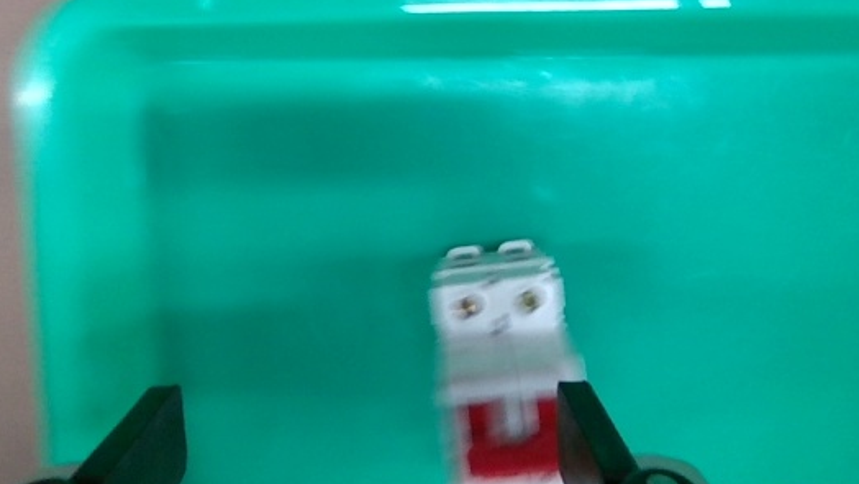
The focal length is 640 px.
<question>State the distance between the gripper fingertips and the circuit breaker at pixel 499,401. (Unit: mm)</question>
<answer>34 mm.</answer>
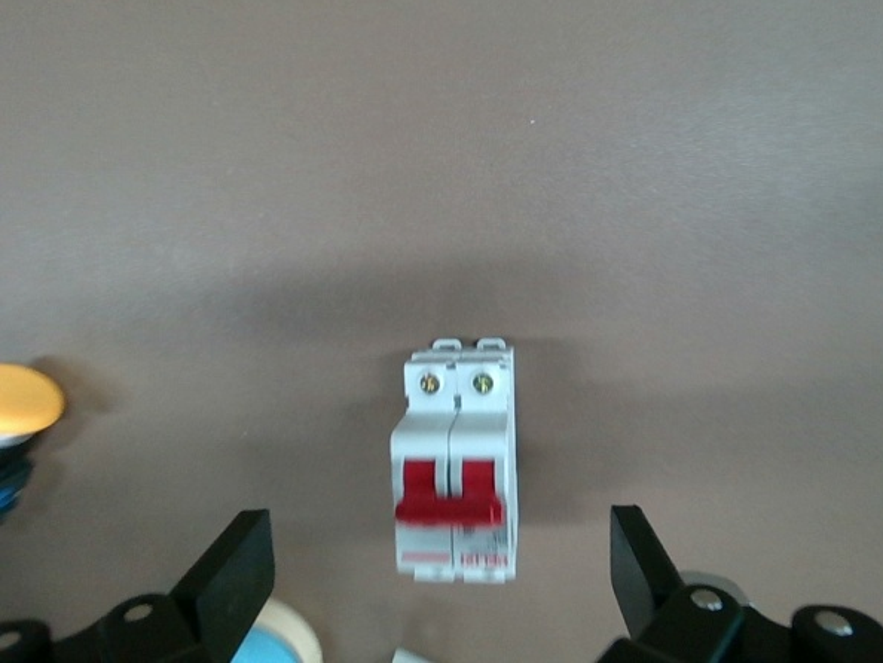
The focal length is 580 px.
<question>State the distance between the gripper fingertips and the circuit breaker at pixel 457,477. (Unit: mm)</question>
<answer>14 mm.</answer>
